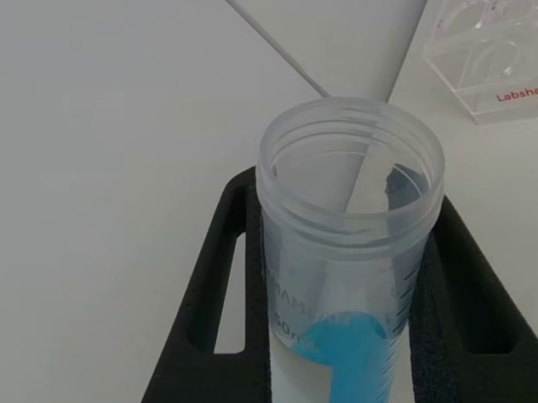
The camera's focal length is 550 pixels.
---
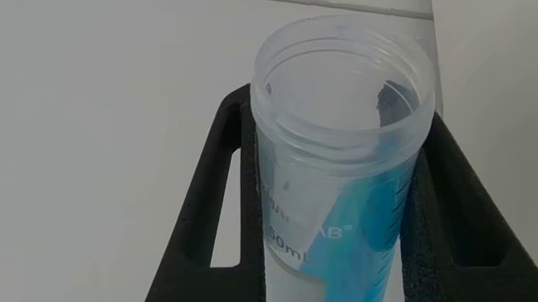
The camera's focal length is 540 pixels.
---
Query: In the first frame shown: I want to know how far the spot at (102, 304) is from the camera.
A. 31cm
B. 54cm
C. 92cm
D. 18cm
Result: A.
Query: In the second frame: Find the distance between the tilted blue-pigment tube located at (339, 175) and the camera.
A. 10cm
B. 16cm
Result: A.
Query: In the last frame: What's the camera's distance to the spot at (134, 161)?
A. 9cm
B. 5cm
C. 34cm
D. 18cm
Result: C.
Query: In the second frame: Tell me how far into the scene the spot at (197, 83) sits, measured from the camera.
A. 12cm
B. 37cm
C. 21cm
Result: B.
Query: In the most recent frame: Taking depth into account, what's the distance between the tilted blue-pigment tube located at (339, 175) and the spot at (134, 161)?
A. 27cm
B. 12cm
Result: A.
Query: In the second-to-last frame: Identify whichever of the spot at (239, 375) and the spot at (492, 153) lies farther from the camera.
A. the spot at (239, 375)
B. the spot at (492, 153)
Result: B.
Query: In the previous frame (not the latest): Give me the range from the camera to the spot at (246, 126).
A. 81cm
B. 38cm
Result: B.
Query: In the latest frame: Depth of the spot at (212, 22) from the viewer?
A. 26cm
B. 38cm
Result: B.
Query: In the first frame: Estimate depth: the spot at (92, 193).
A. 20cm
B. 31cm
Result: B.
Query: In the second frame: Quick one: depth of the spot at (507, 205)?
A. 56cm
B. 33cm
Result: B.
